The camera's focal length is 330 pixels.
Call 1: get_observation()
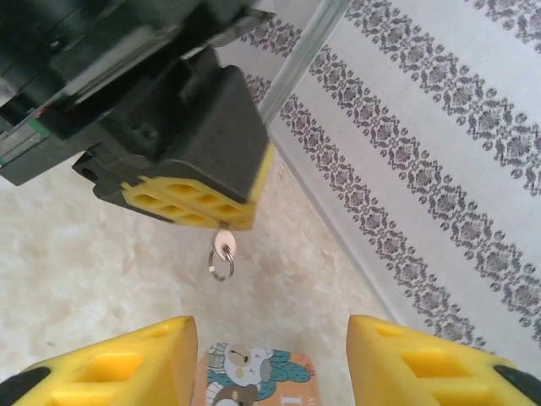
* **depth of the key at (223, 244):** 0.148 m
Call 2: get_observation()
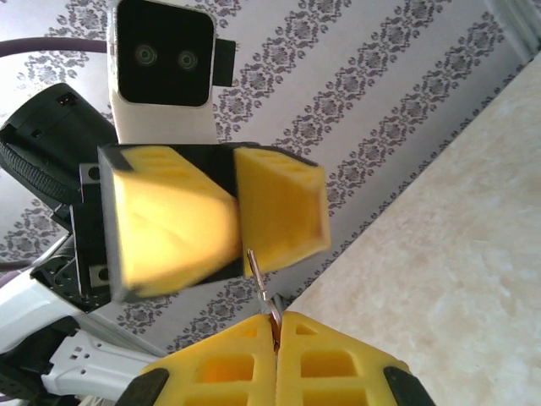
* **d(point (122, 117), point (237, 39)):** 0.511 m
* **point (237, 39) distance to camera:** 0.588 m
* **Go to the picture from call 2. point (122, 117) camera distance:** 0.147 m
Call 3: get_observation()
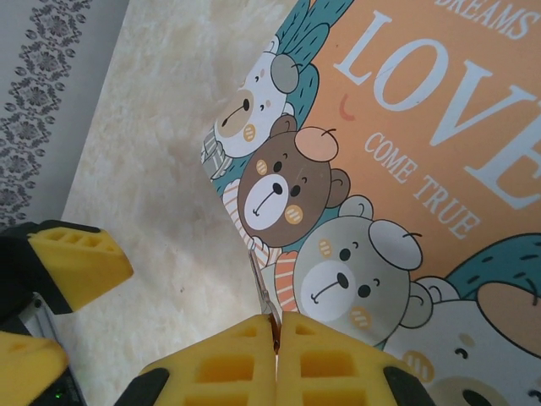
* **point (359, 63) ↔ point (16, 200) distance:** 0.656 m
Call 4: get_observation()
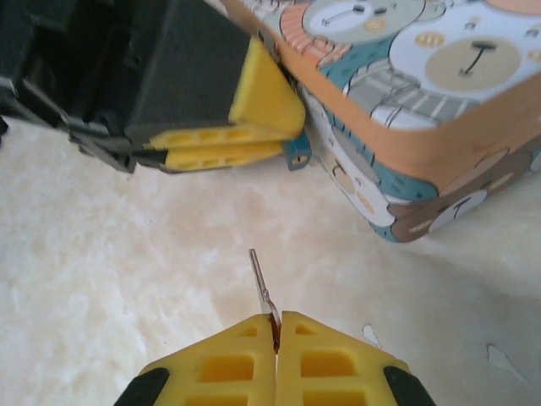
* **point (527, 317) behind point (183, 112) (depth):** 0.020 m
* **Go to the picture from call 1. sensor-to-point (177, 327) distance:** 0.081 m
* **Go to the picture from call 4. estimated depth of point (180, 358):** 0.068 m
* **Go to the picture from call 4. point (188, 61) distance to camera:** 0.118 m
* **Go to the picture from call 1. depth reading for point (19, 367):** 0.302 m
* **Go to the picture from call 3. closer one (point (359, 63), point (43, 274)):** point (359, 63)
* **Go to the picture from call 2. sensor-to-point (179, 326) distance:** 0.747 m
